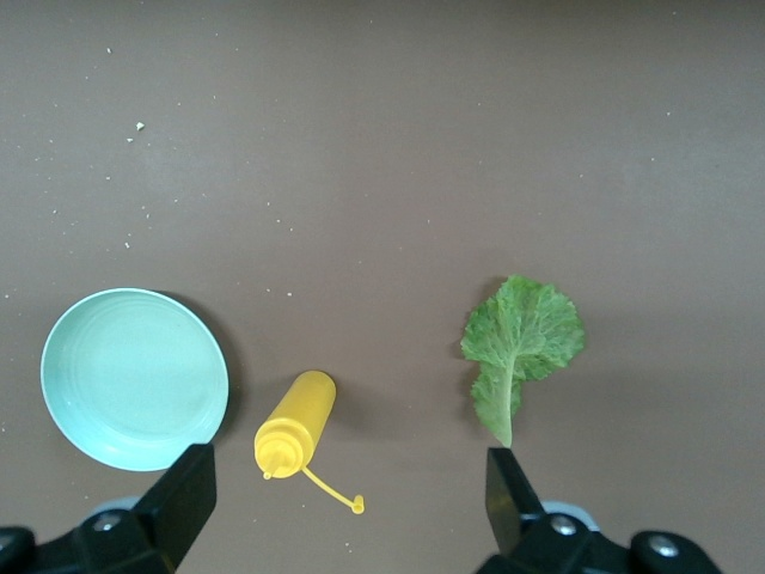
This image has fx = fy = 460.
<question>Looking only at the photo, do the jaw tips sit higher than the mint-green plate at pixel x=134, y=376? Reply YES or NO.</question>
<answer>NO.</answer>
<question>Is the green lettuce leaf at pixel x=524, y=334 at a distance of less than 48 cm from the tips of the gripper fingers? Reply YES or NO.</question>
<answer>YES</answer>
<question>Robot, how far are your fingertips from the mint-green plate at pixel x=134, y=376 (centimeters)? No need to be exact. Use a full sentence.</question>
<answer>The Euclidean distance from the gripper fingertips to the mint-green plate at pixel x=134, y=376 is 43 cm.</answer>
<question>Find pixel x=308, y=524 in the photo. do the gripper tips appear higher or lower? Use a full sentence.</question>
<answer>The gripper tips are higher in the photo.</answer>
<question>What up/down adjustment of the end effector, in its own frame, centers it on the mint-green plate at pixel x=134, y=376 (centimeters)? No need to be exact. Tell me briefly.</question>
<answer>It's 7 cm down.</answer>
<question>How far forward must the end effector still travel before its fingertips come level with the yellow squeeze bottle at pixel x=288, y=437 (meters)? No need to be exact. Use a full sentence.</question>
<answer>Moving straight along its axis, the tool tip reaches the level of the yellow squeeze bottle at pixel x=288, y=437 after 0.18 m.</answer>
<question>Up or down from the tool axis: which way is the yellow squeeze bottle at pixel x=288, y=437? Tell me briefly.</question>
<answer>Shift down.</answer>
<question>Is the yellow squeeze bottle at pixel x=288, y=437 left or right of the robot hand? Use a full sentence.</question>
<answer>To grasp the yellow squeeze bottle at pixel x=288, y=437, the jaws have to slide left.</answer>
